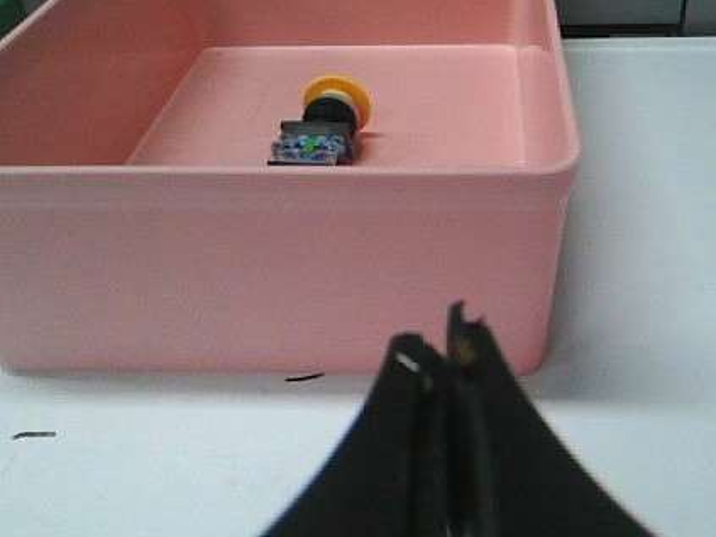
(1) Would the button @ <324, 124> remain out of reach after the fingertips travel 7 inches straight toward it?
Solution: Yep
(2) To line up with the gripper, should the bin @ <232, 239> travel right or left across the picture?
Solution: Right
(3) Is the button @ <324, 124> closer to the camera than the bin @ <232, 239>? Answer closer if so, farther if not.
Solution: Farther
